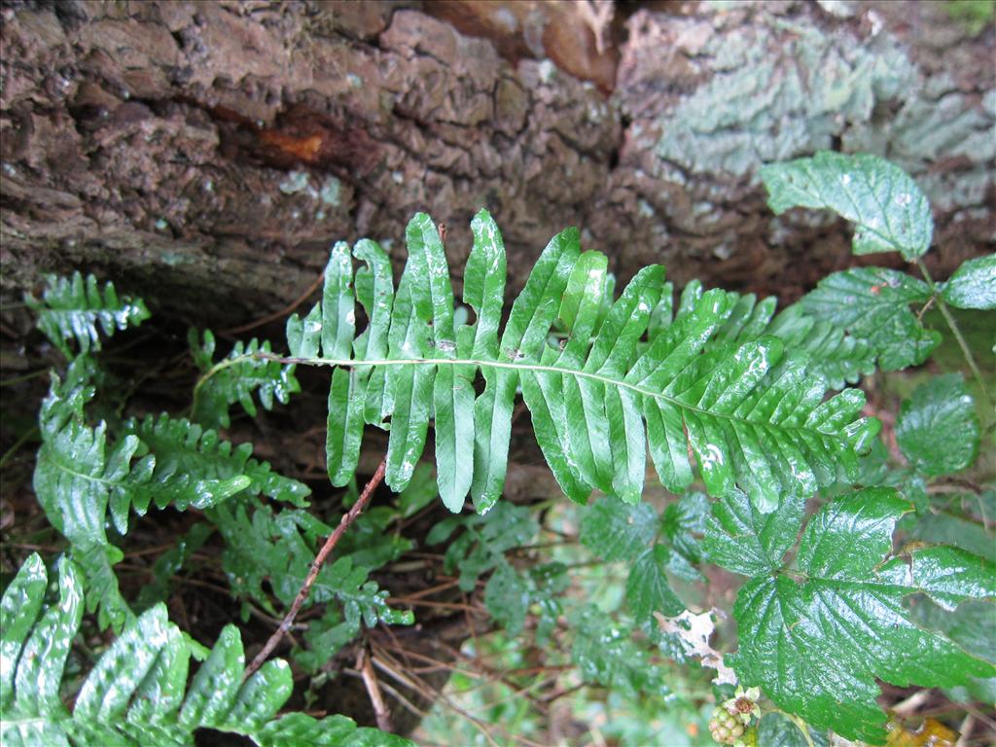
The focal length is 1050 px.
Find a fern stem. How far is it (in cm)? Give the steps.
Pixel: (496, 366)
Edge pixels: (212, 371), (785, 425)
Size in the image = sqrt((785 - 212)**2 + (425 - 371)**2) = 576 px
Physical size ~ 20.8 cm
Depth = focal length * physical size / size in the image = 1050 * 20.8 / 576 = 37.9 cm
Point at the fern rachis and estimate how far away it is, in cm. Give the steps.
Pixel: (566, 380)
Edge pixels: (217, 366), (874, 430)
Size in the image = sqrt((874 - 217)**2 + (430 - 366)**2) = 660 px
Physical size ~ 23.8 cm
Depth = focal length * physical size / size in the image = 1050 * 23.8 / 660 = 37.9 cm
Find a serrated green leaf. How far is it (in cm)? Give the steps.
Pixel: (858, 199)
Edge pixels: (765, 165), (931, 227)
Size in the image = sqrt((931 - 765)**2 + (227 - 165)**2) = 177 px
Physical size ~ 7.8 cm
Depth = focal length * physical size / size in the image = 1050 * 7.8 / 177 = 46.3 cm
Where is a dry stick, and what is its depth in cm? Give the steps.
Pixel: (317, 568)
Edge pixels: (247, 677), (384, 460)
Size in the image = sqrt((384 - 247)**2 + (677 - 460)**2) = 257 px
Physical size ~ 10.0 cm
Depth = focal length * physical size / size in the image = 1050 * 10.0 / 257 = 40.9 cm
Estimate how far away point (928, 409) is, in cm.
44.1
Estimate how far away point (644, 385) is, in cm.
37.4
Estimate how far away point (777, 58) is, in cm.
49.7
